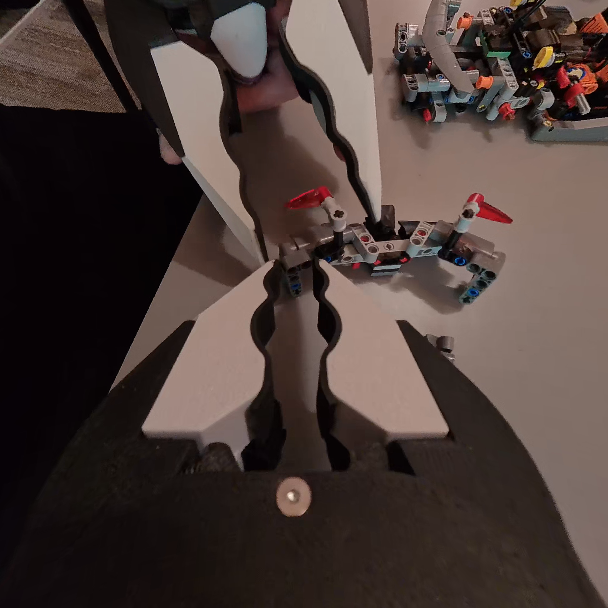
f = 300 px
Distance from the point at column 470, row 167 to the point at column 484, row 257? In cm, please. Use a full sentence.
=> From the point at column 484, row 257 to the point at column 470, row 167 it is 10.3 cm.
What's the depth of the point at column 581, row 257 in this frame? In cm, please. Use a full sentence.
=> The point at column 581, row 257 lies at roughly 19.5 cm from the camera.
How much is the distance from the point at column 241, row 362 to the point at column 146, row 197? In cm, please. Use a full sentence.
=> Between the point at column 241, row 362 and the point at column 146, row 197, the distance is 25.4 cm.
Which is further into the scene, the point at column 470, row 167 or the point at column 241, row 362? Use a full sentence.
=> From the camera's viewpoint, the farther of the point at column 470, row 167 and the point at column 241, row 362 is the point at column 470, row 167.
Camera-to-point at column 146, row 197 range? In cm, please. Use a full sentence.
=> The image puts the point at column 146, row 197 at a depth of 26.6 cm.
